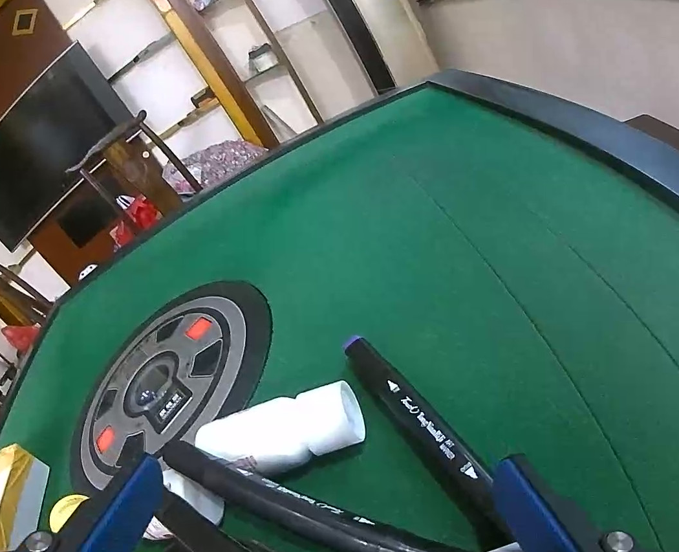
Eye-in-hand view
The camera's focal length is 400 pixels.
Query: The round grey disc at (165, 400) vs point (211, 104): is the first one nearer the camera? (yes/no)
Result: Yes.
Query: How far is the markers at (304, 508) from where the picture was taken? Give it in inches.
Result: It's about 4.7 inches away.
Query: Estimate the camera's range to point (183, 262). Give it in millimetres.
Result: Somewhere near 449 millimetres.
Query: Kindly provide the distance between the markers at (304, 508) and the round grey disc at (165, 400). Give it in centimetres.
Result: Roughly 18.3 centimetres.
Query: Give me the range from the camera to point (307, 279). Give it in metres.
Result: It's about 0.293 metres away.
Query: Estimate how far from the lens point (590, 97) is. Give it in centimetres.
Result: 98.4 centimetres, roughly.
